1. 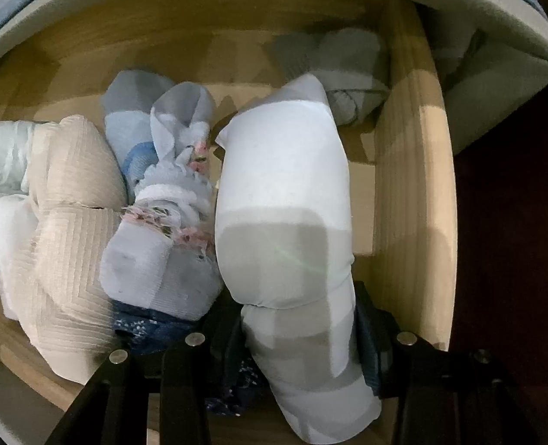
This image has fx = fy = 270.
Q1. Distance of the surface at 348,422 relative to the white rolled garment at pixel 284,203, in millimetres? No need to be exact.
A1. Around 101 mm.

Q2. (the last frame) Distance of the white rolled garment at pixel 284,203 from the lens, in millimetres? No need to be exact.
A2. Around 97 mm.

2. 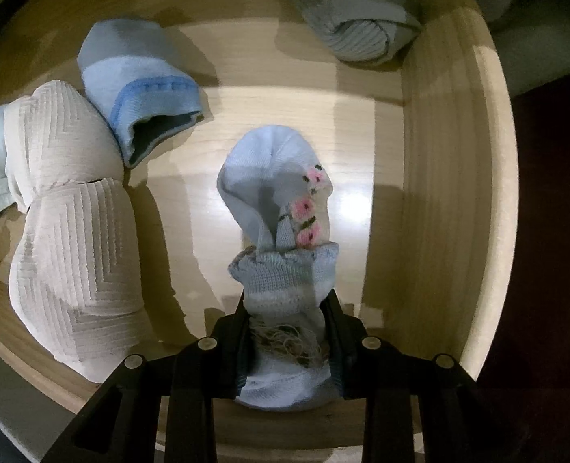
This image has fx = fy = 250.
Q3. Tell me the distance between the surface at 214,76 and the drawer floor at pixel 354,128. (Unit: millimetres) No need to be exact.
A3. Around 94 mm.

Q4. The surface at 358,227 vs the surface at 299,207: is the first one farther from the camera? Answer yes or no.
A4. Yes.

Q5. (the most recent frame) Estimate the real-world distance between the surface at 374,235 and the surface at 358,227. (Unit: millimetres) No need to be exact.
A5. Around 12 mm.

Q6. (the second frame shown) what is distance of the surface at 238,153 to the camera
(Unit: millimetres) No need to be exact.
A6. Around 120 mm.

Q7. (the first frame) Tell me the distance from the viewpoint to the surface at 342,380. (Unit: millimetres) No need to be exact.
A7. Around 92 mm.

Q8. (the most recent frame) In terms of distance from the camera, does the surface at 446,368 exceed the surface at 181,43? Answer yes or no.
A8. No.

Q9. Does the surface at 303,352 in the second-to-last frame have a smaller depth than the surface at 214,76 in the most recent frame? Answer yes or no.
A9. Yes.

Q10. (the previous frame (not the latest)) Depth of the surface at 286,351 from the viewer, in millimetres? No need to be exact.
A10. Around 95 mm.

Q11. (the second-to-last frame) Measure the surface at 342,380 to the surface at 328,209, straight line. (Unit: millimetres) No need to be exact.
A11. Around 70 mm.

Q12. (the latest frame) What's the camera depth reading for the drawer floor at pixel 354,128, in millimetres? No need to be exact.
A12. Around 137 mm.

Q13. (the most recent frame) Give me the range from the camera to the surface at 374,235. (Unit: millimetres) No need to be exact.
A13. Around 144 mm.

